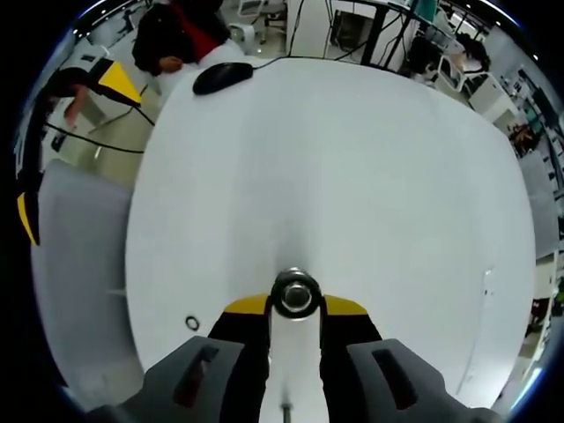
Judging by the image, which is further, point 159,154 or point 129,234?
point 159,154

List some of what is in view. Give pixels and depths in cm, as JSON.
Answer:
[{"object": "large washer", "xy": [296, 277], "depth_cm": 12.6}]

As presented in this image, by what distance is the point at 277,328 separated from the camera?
0.167m

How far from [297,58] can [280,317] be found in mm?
429

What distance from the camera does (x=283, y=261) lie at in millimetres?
185

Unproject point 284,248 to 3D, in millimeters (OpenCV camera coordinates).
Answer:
(-4, 33, 188)

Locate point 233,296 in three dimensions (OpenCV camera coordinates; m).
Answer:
(-0.056, 0.083, 0.174)

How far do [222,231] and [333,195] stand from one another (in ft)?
0.417

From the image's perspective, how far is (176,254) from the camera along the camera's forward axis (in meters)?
0.184

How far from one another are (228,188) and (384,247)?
0.188 metres

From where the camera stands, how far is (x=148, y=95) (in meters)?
1.074

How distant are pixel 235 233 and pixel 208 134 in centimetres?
14.5

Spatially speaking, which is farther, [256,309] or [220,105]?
[220,105]

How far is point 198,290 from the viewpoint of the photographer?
0.175m

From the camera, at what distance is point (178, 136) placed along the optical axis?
223 mm

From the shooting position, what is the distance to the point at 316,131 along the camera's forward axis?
224 millimetres

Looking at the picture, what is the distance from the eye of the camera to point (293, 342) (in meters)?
0.163

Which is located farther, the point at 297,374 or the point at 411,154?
the point at 411,154
